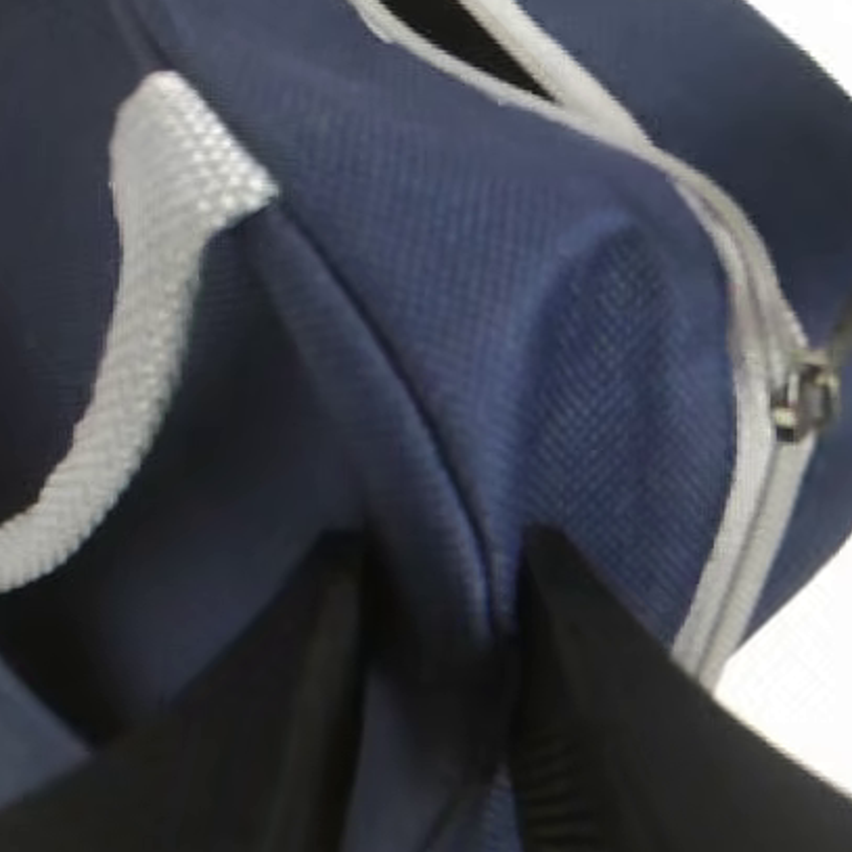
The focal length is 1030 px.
Prompt: left shift needed to align gripper with the bag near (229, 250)?
Response: yes

Prompt: Along the gripper's pointing direction, how far is the fingertip plane from the bag?
Response: 10 millimeters

Prompt: Wrist camera view: which way, up or down, to aim the gripper at the bag?
Response: up

